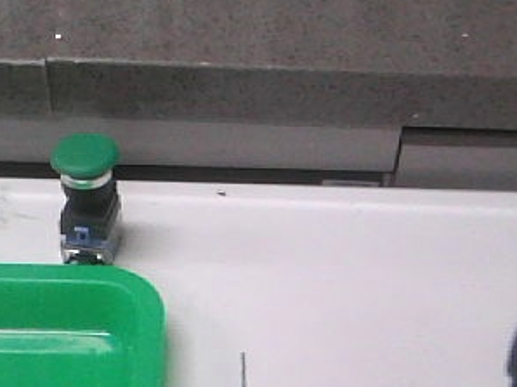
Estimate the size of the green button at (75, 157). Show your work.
Actual span ≈ 3.7 cm
Edges: (51, 157), (117, 157)
Span in pixels = 117 − 51 = 66 px
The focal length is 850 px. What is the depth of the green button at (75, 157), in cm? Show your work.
Distance from the camera = focal length × actual span ÷ span in pixels = 850 × 3.7 ÷ 66 = 47.7 cm
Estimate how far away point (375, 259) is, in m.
0.53
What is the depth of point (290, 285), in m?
0.51
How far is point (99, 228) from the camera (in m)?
0.50
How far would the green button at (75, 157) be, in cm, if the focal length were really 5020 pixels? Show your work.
Distance from the camera = focal length × actual span ÷ span in pixels = 5020 × 3.7 ÷ 66 = 281.4 cm
